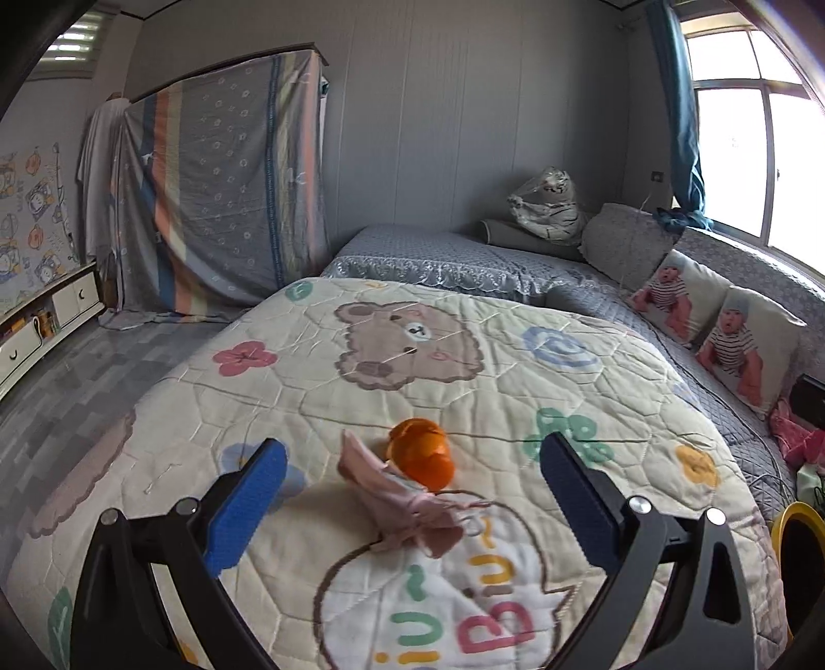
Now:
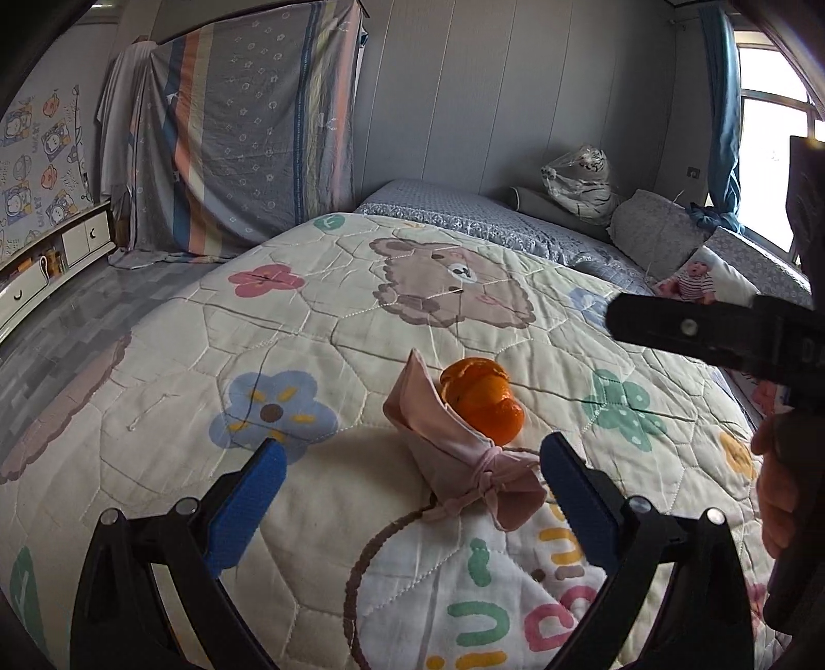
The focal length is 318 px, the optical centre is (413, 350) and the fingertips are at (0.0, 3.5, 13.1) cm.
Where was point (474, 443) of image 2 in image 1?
[404, 492]
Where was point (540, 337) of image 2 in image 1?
[485, 386]
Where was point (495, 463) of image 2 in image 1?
[420, 506]
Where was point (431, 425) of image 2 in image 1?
[370, 480]
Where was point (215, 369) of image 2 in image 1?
[209, 441]
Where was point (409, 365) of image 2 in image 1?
[345, 441]
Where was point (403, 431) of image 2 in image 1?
[354, 485]
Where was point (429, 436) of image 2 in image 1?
[370, 488]
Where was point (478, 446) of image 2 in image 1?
[407, 494]
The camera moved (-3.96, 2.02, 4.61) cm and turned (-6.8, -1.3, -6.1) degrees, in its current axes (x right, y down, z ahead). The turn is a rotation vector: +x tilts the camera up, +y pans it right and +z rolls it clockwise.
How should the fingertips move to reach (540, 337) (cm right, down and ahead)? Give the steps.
Match in image 1: (485, 386)
Lens distortion: too large to triangulate
Depth ≈ 29.9 cm
Right of the camera ≈ 12.7 cm
Down from the camera ≈ -1.3 cm
Offset = (right, down, depth) − fingertips = (12.7, -1.3, 29.9) − (0.0, 3.5, 13.1) = (12.7, -4.8, 16.8) cm
Between the fingers? no
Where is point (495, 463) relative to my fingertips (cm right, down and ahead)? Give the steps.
Match in image 1: (420, 506)
Lens distortion: too large to triangulate
Depth ≈ 14.1 cm
Right of the camera ≈ 3.9 cm
Down from the camera ≈ 5.3 cm
Offset = (right, down, depth) − fingertips = (3.9, 5.3, 14.1) − (0.0, 3.5, 13.1) = (3.9, 1.8, 1.0) cm
Between the fingers? no
